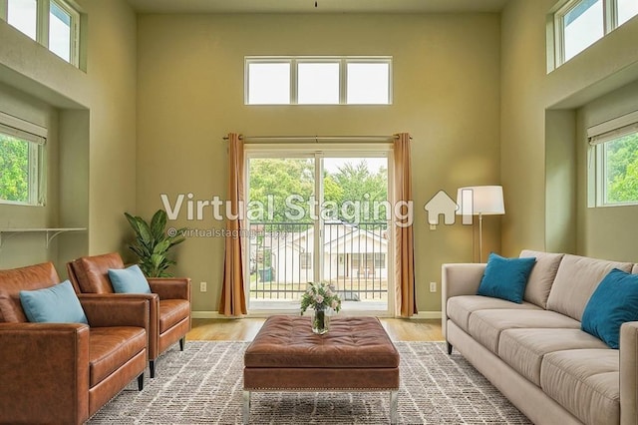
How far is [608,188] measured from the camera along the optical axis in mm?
3977

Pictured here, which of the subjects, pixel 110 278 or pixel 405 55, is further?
pixel 405 55

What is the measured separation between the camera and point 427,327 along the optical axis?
5.11 metres

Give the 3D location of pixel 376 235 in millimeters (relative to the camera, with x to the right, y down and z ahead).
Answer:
(741, 303, 5703)

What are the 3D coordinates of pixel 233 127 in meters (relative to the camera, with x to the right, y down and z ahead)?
(-1.08, -1.08, 5.57)

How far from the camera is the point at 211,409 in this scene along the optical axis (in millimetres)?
2889

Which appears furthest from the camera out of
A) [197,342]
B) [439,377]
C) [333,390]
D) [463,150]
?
[463,150]

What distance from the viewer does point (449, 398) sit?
10.1ft

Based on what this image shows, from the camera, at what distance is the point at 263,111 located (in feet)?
18.2

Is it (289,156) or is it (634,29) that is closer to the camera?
(634,29)

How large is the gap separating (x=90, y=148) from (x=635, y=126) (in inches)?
195

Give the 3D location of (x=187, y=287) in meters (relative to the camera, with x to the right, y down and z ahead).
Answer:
(-1.28, 0.73, 4.30)

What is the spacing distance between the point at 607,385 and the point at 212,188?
4.64 m

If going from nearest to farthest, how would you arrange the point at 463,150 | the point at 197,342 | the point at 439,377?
1. the point at 439,377
2. the point at 197,342
3. the point at 463,150

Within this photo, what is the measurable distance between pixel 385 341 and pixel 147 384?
6.02 feet

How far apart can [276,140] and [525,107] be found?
2.89 m

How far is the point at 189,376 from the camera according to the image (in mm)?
3494

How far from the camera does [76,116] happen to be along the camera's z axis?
446 cm

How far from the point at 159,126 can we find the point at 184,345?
2.82 metres

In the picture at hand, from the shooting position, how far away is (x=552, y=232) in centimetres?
439

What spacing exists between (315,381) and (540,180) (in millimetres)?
3240

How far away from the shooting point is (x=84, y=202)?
175 inches

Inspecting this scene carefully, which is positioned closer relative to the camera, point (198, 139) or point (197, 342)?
point (197, 342)
